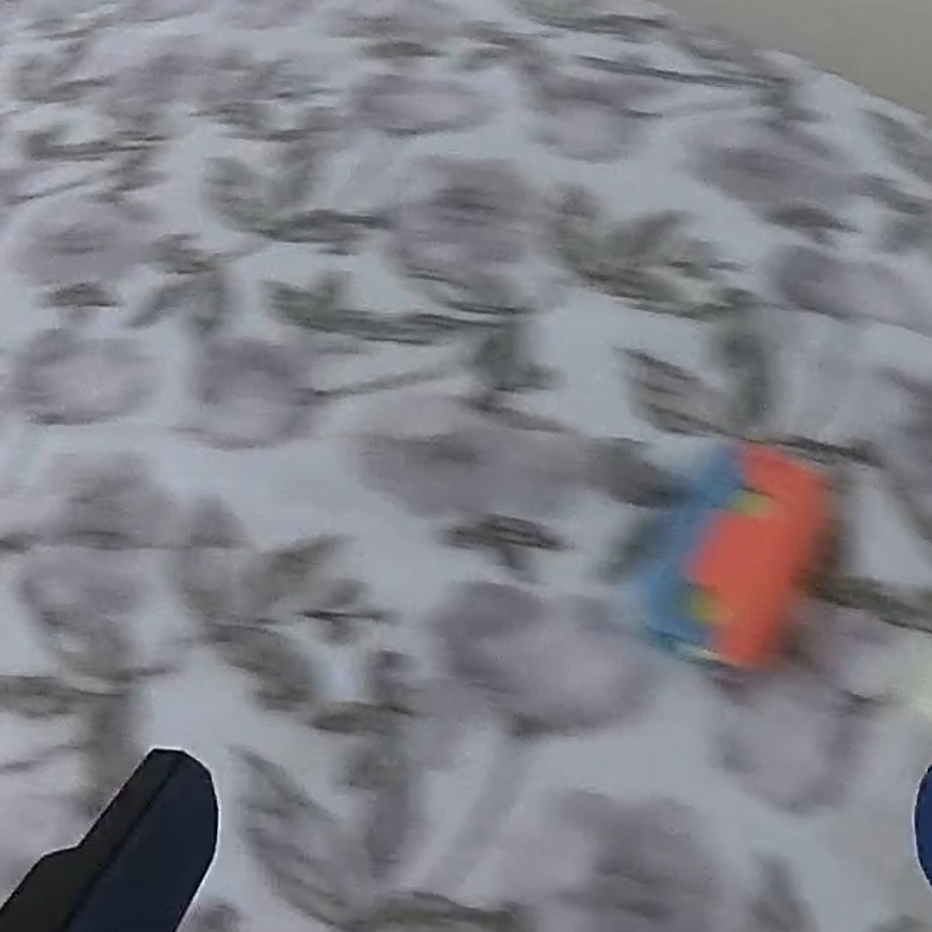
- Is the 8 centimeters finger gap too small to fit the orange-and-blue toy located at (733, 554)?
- No.
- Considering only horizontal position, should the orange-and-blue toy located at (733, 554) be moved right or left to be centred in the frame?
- Left.
